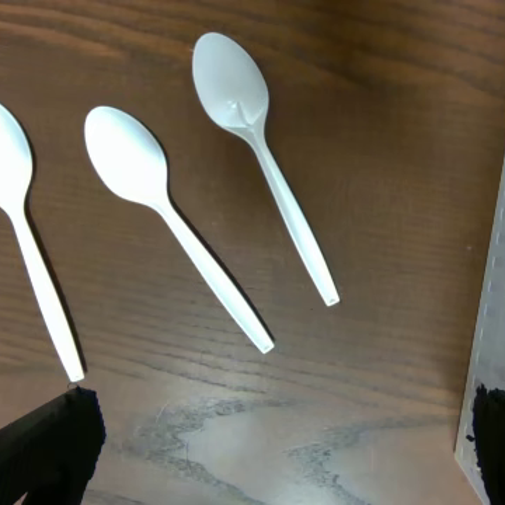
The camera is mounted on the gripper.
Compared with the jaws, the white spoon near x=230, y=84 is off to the left.
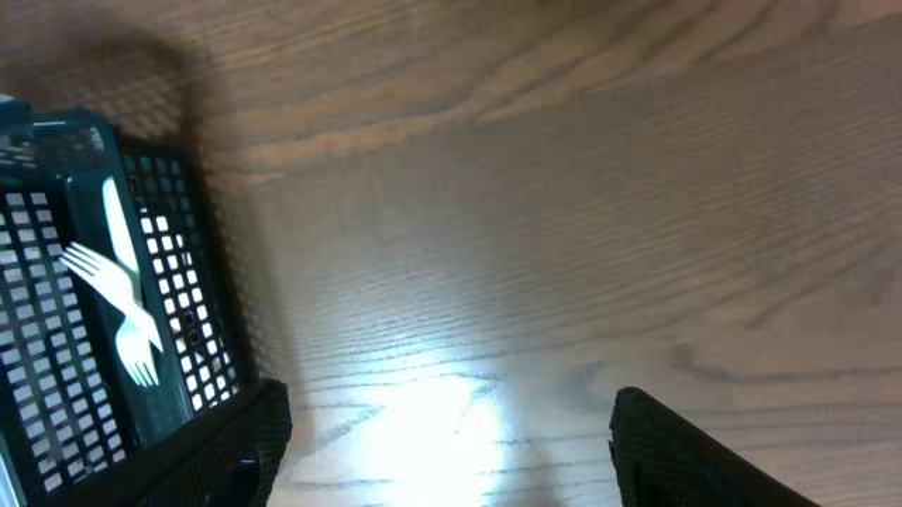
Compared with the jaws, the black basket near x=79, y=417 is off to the left.
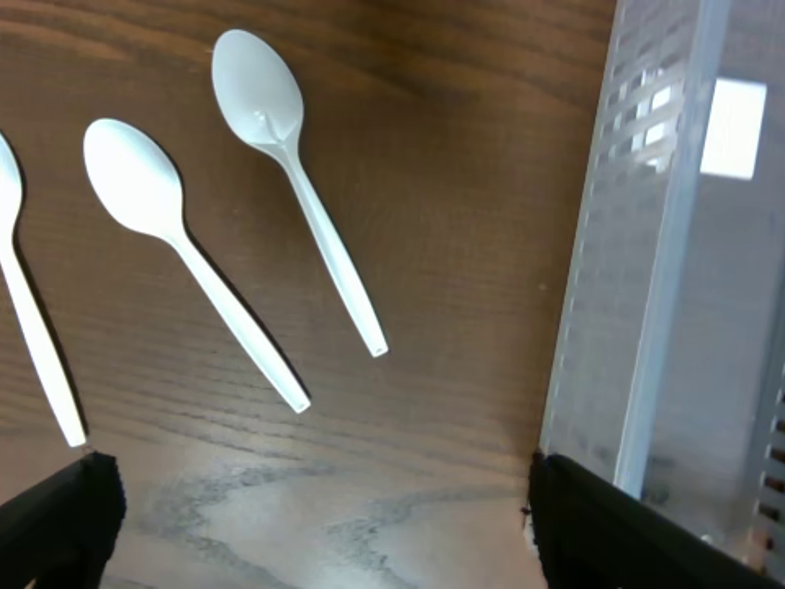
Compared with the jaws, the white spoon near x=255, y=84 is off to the left.
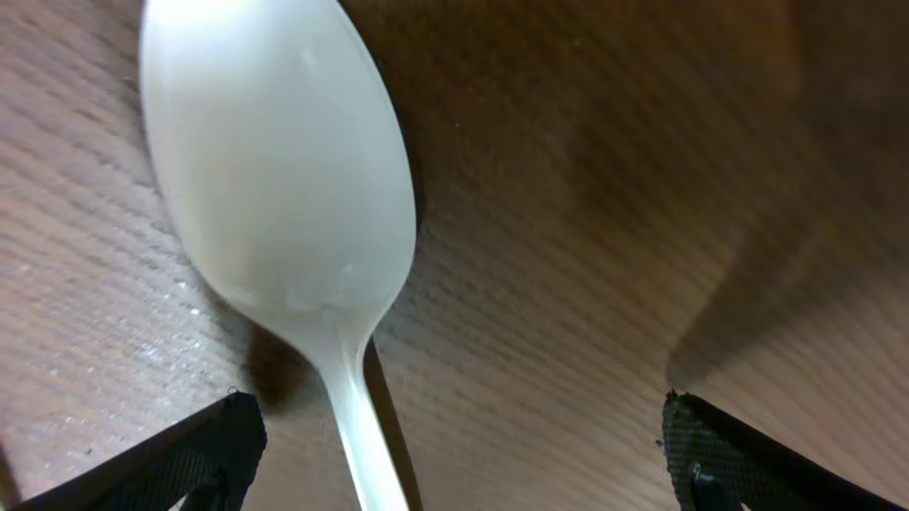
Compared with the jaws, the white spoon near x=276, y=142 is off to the left.
